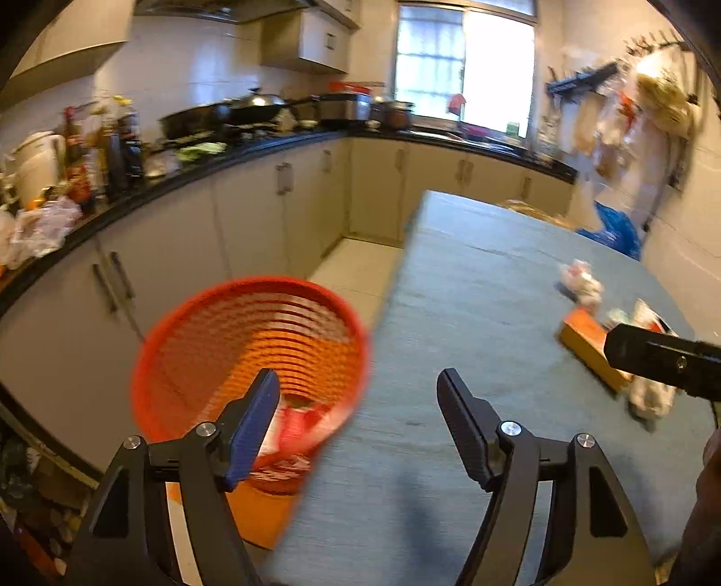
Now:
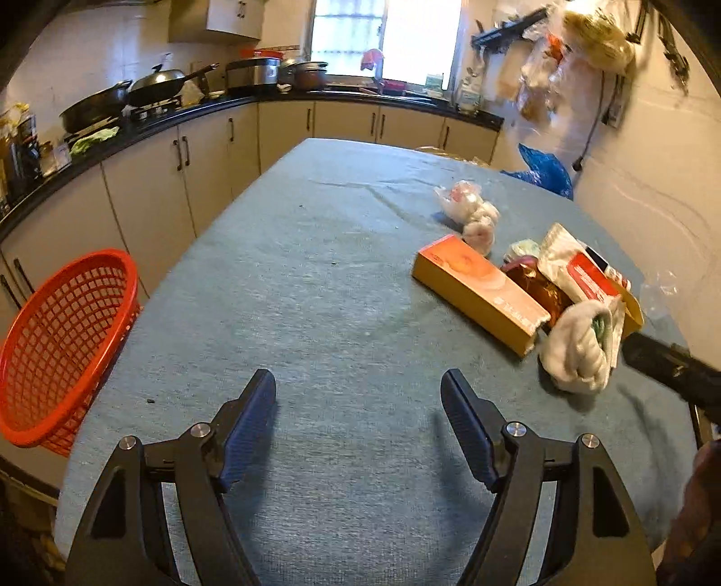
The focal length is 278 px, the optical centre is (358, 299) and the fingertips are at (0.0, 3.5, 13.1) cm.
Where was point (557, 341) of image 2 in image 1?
[640, 383]
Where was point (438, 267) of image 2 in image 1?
[577, 333]
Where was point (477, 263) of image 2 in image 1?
[597, 331]
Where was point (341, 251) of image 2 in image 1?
[508, 313]
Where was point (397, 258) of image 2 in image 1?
[544, 322]
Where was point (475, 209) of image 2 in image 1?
[587, 284]
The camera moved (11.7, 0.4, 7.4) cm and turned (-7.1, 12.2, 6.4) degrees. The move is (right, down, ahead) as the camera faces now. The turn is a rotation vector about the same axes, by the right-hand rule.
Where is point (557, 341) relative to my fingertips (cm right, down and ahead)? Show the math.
In image 1: (640, 383)
Lens distortion: too large to triangulate
Depth ≈ 14.5 cm
Right of the camera ≈ 12.9 cm
Down from the camera ≈ 2.7 cm
From the fingertips = (right, down, depth) - fingertips = (12.9, 2.7, 14.5) - (0.0, 3.5, 13.1) = (12.9, -0.8, 1.4) cm
Would the fingertips close on that exact spot? no
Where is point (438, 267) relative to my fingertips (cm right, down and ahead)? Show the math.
In image 1: (577, 333)
Lens distortion: too large to triangulate
Depth ≈ 18.4 cm
Right of the camera ≈ 5.5 cm
Down from the camera ≈ -2.2 cm
From the fingertips = (right, down, depth) - fingertips = (5.5, -2.2, 18.4) - (0.0, 3.5, 13.1) = (5.5, -5.7, 5.3) cm
Would the fingertips close on that exact spot? no
